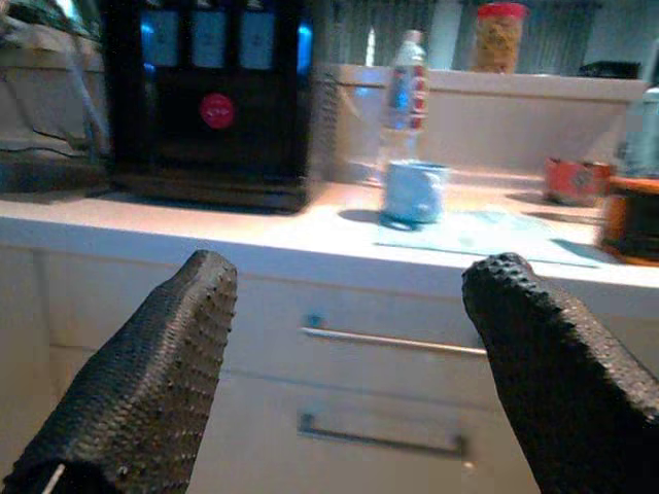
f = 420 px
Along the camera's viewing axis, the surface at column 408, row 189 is 20.0 in out.
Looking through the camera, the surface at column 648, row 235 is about 16.0 in away.
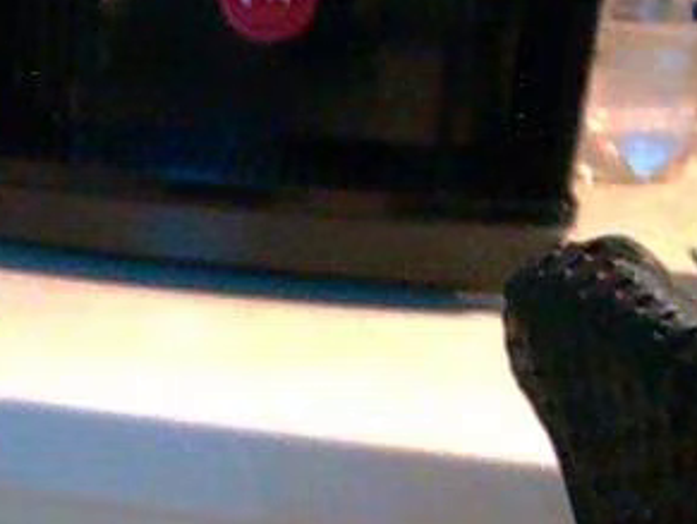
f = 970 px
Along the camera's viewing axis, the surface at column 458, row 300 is 16.7 in out.
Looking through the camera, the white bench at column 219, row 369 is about 13.0 in away.
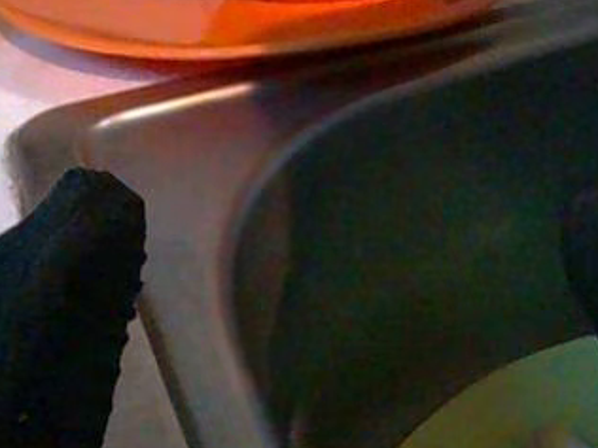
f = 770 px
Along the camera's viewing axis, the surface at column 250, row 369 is 6.8 in out.
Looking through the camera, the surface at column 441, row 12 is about 11.5 in away.
